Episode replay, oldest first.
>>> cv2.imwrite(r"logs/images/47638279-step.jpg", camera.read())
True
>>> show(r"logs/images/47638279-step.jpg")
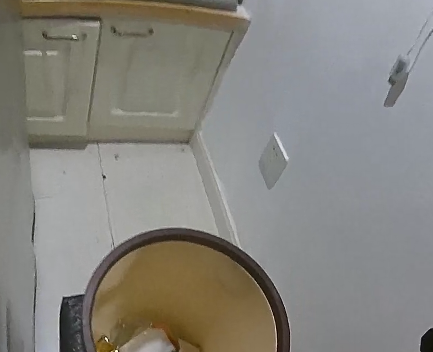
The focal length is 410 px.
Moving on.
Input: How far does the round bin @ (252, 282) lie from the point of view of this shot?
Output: 505 millimeters
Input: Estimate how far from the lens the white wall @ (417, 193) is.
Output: 570 millimeters
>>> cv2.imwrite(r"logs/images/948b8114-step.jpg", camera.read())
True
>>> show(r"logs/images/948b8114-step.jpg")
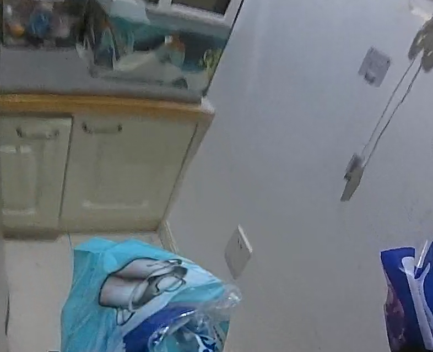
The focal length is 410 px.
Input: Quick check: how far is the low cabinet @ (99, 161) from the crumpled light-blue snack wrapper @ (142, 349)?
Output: 1043 millimeters
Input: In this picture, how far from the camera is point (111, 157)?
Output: 1100 millimeters
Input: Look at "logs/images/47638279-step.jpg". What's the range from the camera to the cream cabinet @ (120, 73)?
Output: 1061 millimeters
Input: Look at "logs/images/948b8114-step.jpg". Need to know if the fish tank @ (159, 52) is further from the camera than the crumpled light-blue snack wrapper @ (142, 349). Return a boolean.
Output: true
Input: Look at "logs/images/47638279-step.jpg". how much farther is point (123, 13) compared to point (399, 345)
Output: 344 millimeters
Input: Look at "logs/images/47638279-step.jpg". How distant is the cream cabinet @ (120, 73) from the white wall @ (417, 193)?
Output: 795 millimeters
